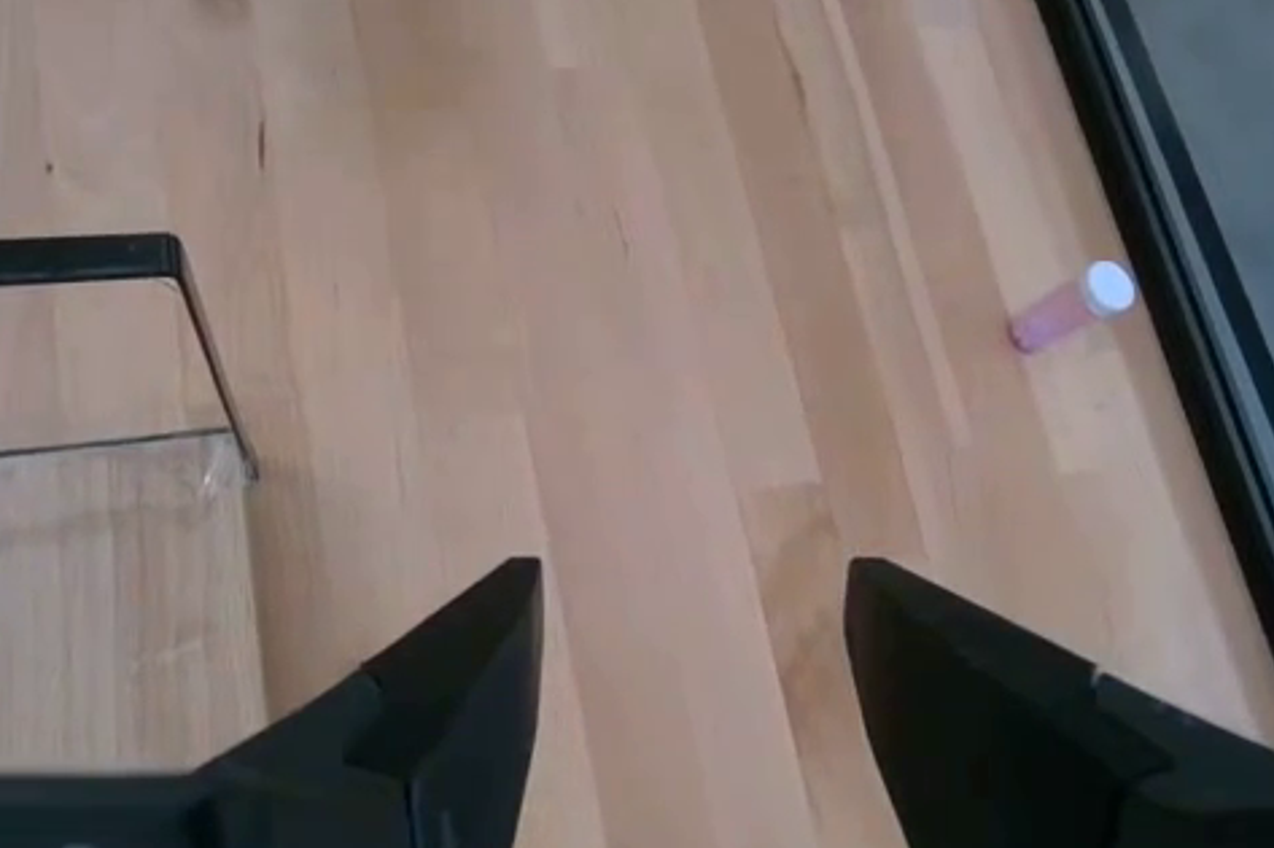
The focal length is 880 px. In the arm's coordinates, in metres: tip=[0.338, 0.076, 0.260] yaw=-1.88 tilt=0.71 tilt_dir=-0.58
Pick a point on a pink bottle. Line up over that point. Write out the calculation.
Pink bottle: pixel (1076, 302)
Where the gripper would land: (476, 705)
Error right in the picture ≈ 0.286 m
Error up in the picture ≈ 0.198 m
Picture right, in the arm's axes = (cos(yaw), sin(yaw)) = (cos(-1.88), sin(-1.88)) = (-0.304, -0.953)
Picture up, in the arm's axes = (-sin(yaw), cos(yaw)) = (0.953, -0.304)
Move = error right × picture right + error up × picture up = 0.286 × (-0.304, -0.953) + 0.198 × (0.953, -0.304) = (0.102, -0.333) m
New position = tip + move = (0.338, 0.076) + (0.102, -0.333) = (0.440, -0.257) m
Distance to move = √(0.102² + (-0.333)²) = 0.348 m
Lined up before the move (within 0.02 m)? 0.348 ≥ 0.02, so no
